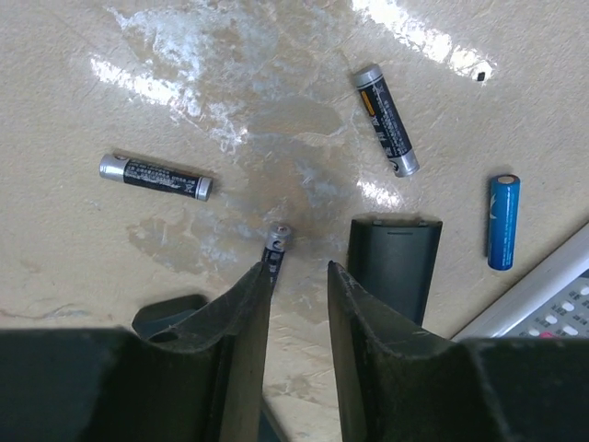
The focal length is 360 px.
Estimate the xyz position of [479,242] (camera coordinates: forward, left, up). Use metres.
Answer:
(0.164, -0.081, -0.007)

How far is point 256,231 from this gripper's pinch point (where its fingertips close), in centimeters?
2.8

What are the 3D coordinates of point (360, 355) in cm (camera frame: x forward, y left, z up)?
(6.6, -1.1, -2.4)

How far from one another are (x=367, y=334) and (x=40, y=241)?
0.537 ft

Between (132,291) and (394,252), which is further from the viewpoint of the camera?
(132,291)

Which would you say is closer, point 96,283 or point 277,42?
point 277,42

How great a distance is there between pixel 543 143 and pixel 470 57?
0.047 meters

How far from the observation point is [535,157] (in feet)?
0.470

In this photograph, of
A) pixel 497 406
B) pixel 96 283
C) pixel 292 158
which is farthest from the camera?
pixel 96 283

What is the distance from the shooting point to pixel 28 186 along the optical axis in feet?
0.499

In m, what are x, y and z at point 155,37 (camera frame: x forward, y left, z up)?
(0.123, 0.050, 0.065)

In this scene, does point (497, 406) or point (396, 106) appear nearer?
point (497, 406)

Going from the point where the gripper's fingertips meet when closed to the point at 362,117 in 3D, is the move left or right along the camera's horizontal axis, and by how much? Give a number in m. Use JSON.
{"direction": "right", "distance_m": 0.024}

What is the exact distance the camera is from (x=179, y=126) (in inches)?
5.47

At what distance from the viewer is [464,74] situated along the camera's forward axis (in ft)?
0.420

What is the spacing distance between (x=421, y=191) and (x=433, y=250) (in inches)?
1.10

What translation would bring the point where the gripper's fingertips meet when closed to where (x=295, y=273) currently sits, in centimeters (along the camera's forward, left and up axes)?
(2.4, 0.1, -0.4)

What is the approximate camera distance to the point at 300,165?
146 mm

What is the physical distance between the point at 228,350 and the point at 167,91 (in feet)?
0.343

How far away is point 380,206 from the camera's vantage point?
155mm

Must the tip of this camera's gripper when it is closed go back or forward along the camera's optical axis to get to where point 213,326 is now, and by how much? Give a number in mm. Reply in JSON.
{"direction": "back", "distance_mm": 68}

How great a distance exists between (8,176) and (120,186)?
1.83 inches

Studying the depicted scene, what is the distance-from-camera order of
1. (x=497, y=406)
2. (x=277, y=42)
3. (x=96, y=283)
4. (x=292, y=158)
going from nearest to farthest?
(x=497, y=406) → (x=277, y=42) → (x=292, y=158) → (x=96, y=283)

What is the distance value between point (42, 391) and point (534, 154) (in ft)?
0.544

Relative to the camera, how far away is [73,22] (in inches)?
4.77

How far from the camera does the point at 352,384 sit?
7.5cm

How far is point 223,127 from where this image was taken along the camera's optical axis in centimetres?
13.9
